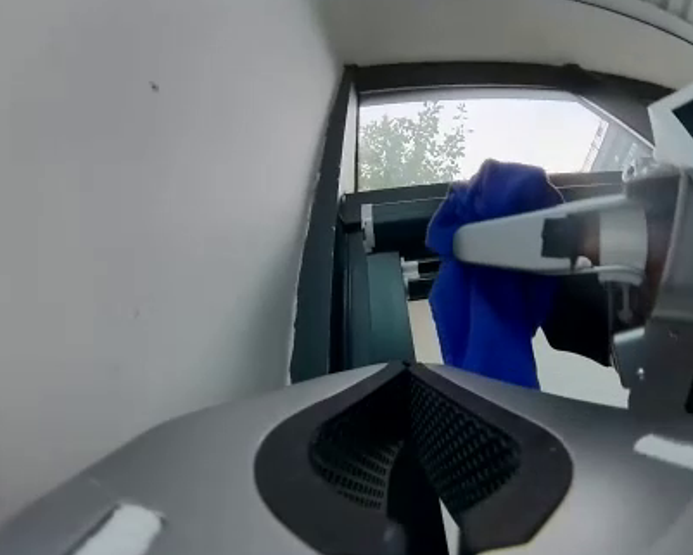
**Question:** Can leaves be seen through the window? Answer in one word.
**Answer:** Yes

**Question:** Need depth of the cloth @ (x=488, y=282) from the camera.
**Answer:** About 5.4 in

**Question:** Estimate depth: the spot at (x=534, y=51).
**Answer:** About 24.4 in

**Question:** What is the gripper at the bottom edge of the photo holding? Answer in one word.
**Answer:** Nothing

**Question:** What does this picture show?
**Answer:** A robot gripper's view of a dark-framed window beside a white wall, with another robotic arm holding a blue cloth in front of it.

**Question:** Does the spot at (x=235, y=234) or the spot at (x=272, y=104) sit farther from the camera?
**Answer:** The spot at (x=272, y=104)

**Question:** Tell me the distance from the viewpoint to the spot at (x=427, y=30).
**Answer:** About 25.5 in

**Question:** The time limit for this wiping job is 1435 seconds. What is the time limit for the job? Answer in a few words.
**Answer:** 1435 seconds

